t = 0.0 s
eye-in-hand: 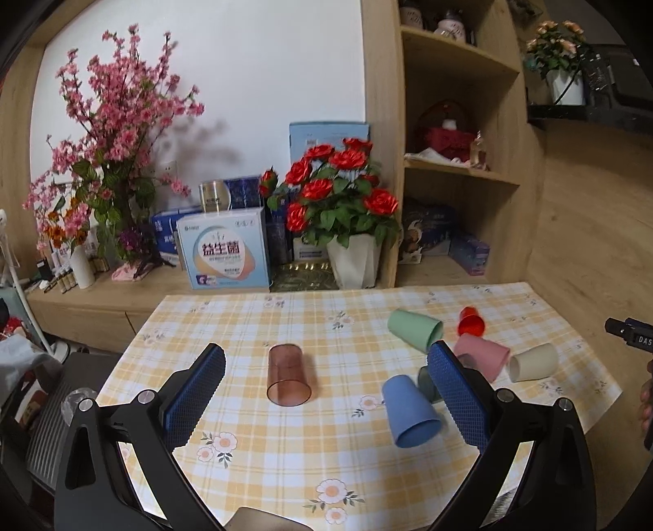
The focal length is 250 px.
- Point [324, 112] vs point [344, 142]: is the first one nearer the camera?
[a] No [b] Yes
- [a]
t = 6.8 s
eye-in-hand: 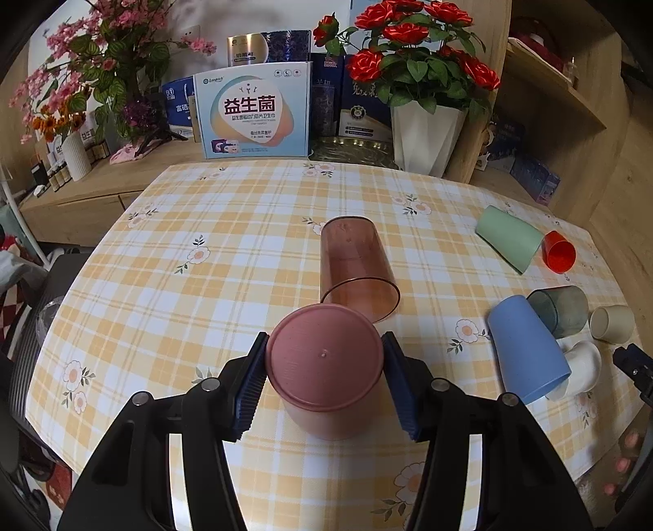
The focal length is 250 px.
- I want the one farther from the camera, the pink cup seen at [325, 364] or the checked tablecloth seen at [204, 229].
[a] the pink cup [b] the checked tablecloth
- [b]
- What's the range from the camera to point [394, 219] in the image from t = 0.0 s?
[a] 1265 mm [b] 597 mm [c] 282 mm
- [b]
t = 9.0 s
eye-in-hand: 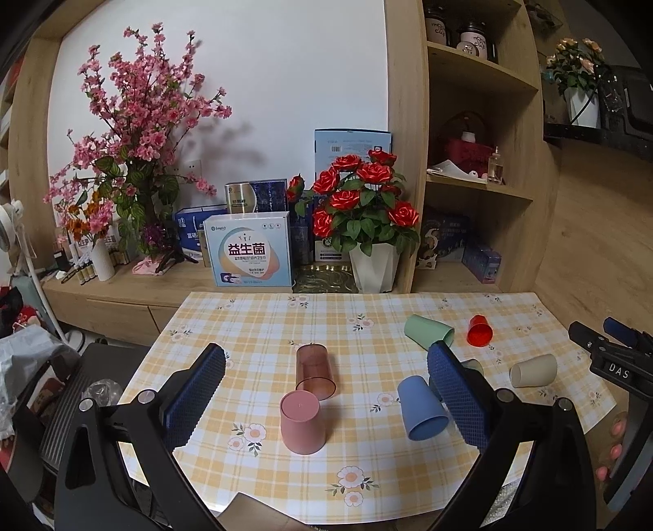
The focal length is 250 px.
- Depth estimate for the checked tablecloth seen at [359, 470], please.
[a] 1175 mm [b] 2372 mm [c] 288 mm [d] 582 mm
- [c]
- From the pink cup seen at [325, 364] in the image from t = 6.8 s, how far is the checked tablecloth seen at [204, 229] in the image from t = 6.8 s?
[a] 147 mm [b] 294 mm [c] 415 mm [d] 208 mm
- [b]
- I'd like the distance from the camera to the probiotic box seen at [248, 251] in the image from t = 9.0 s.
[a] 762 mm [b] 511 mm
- [a]
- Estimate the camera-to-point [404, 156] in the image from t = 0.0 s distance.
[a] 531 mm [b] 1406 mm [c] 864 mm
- [a]
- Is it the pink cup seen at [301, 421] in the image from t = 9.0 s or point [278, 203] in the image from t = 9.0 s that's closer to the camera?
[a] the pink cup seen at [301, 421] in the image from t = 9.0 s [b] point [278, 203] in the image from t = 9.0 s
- [a]
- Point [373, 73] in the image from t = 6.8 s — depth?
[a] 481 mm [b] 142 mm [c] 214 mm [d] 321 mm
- [d]
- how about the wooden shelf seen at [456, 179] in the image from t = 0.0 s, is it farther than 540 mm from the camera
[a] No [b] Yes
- [b]
